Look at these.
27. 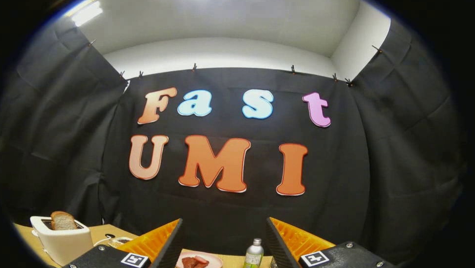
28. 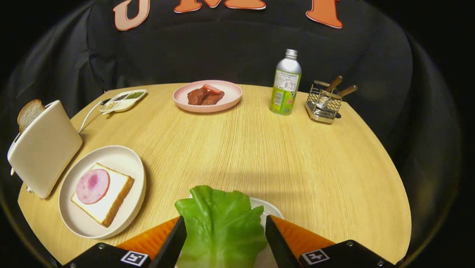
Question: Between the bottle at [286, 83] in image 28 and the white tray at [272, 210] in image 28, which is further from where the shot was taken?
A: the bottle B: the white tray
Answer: A: the bottle

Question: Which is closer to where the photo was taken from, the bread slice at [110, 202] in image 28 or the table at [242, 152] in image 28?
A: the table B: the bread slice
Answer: B: the bread slice

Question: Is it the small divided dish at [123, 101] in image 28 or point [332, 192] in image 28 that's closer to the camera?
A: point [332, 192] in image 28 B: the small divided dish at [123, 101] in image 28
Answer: A: point [332, 192] in image 28

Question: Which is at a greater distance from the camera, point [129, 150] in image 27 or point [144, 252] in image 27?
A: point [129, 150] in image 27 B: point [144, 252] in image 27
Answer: A: point [129, 150] in image 27

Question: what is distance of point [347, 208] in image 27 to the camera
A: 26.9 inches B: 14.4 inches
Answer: A: 26.9 inches

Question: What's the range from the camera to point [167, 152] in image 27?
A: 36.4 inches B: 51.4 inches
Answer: A: 36.4 inches

